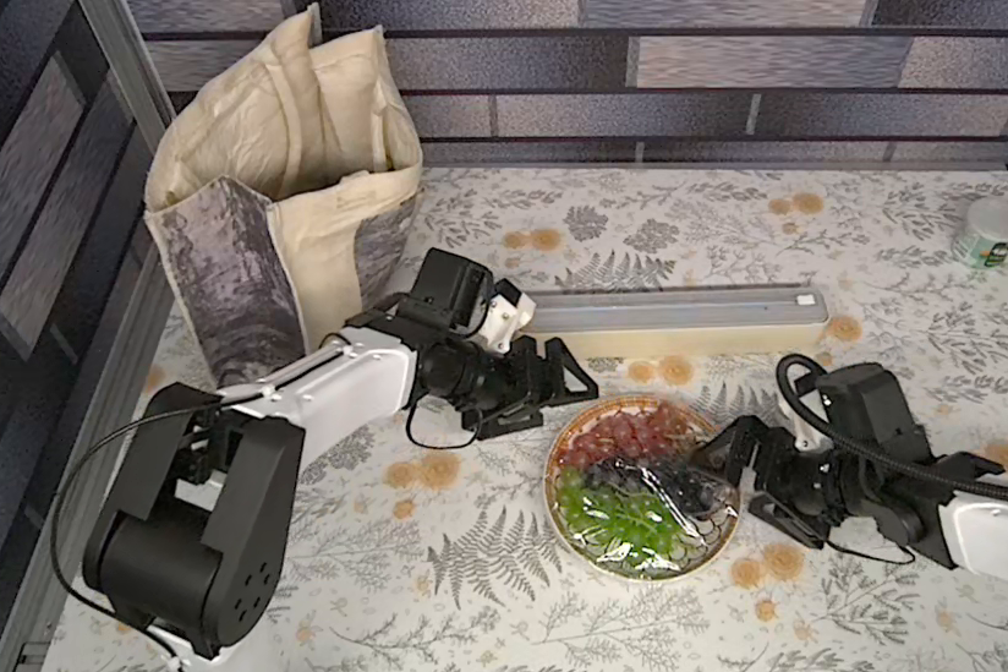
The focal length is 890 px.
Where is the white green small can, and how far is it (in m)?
(993, 225), 1.085 m
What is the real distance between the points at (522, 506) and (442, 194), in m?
0.462
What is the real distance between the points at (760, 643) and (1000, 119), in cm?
79.0
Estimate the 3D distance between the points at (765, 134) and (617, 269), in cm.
30.2
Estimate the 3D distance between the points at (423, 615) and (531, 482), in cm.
16.9
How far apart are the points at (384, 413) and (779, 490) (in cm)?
35.7
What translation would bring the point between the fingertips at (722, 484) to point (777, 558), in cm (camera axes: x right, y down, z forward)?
5.7, 7.7, 0.8
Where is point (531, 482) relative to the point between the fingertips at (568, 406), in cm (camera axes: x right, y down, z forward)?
-3.9, 8.6, 3.0
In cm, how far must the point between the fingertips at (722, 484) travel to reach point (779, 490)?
10.5
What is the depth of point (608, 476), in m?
0.898
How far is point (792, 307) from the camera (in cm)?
102.2
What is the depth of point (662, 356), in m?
1.037
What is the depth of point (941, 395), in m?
1.012
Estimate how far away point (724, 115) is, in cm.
121.4
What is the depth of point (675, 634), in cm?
84.8
